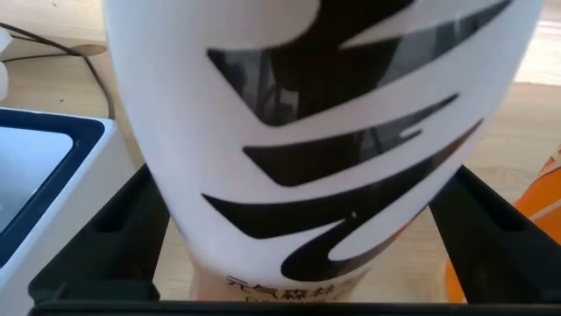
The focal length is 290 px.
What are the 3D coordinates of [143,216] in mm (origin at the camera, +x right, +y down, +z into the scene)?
(-38, 16, 81)

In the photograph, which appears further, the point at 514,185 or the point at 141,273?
the point at 514,185

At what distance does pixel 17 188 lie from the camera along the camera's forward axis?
13.0cm

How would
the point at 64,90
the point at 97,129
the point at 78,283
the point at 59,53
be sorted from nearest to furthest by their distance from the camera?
the point at 78,283 → the point at 97,129 → the point at 64,90 → the point at 59,53

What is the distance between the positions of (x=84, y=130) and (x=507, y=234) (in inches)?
7.30

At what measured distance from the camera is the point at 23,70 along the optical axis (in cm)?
34.7

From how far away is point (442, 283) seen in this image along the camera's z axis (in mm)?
178

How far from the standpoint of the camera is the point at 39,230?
114mm

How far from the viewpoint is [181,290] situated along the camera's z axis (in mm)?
161

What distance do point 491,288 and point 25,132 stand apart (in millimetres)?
211

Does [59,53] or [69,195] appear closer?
[69,195]

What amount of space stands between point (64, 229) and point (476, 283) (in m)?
0.157

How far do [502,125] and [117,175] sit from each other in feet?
1.293

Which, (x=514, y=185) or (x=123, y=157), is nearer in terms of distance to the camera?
(x=123, y=157)

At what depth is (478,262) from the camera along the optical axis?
3.21 inches

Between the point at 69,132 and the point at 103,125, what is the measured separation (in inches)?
0.66

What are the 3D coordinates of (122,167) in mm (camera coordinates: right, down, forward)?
(-91, 4, 167)

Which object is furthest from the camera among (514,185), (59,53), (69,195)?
(59,53)

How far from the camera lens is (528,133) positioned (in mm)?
326

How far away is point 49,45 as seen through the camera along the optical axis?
40.2 cm

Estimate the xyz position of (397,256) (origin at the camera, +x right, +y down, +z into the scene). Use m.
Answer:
(0.078, 0.064, 0.189)

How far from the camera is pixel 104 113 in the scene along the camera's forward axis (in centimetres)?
29.0

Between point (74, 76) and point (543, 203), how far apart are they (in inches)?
17.18
